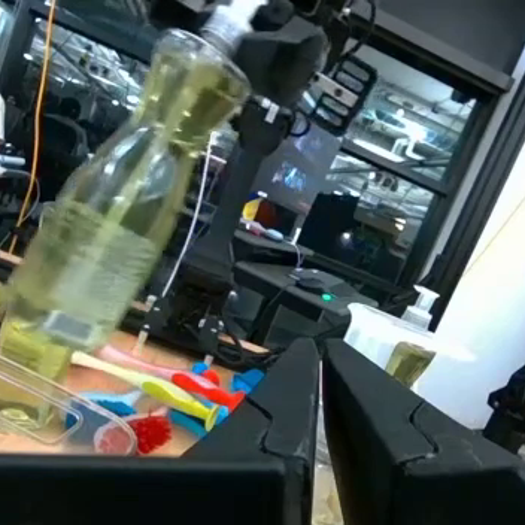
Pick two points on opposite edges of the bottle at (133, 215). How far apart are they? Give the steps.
True size ≈ 7.8 cm
Edge pixels: (70, 178), (169, 236)
Apparent size = √((169 - 70)² + (236 - 178)²) = 115 px
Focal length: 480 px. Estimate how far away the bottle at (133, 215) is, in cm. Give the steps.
Distance = focal length × true size / apparent size = 480 × 7.8 / 115 = 32.6 cm
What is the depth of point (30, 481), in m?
0.036
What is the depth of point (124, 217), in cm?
32.5
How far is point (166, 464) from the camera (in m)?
0.036
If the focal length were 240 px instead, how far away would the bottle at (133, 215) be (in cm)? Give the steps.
Distance = focal length × true size / apparent size = 240 × 7.8 / 115 = 16.3 cm
